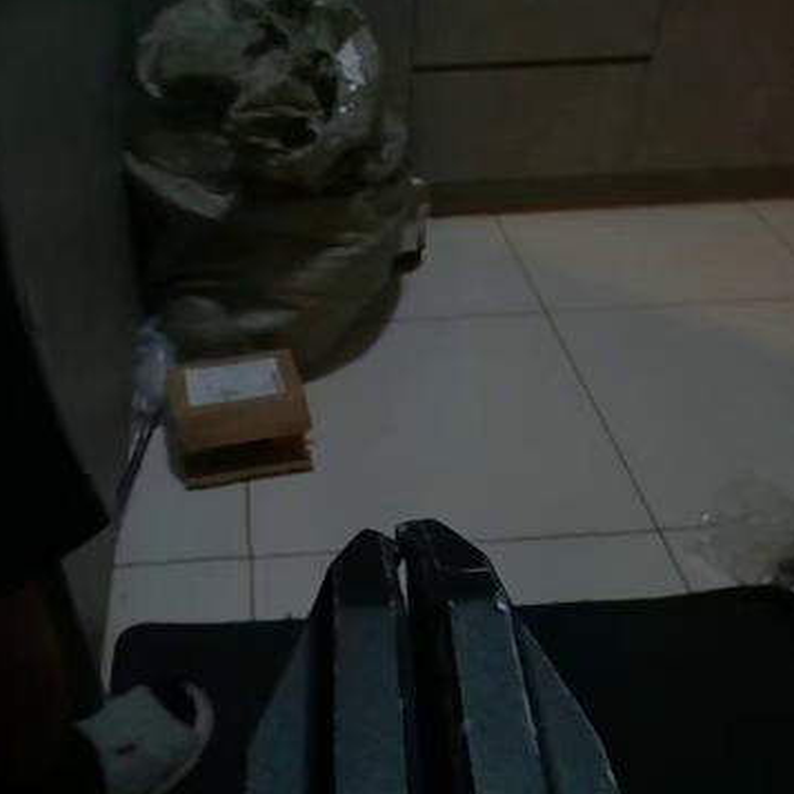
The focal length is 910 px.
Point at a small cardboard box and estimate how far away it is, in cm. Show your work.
Location: (236, 421)
Opposite edges: (169, 429), (307, 409)
Span in pixels = sqrt((307 - 169)**2 + (429 - 409)**2) = 139 px
Real span ~ 20.4 cm
Distance = focal length * real span / span in pixels = 910 * 20.4 / 139 = 133.6 cm
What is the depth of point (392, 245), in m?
1.551
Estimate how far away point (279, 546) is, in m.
1.245
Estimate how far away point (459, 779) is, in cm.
7.0
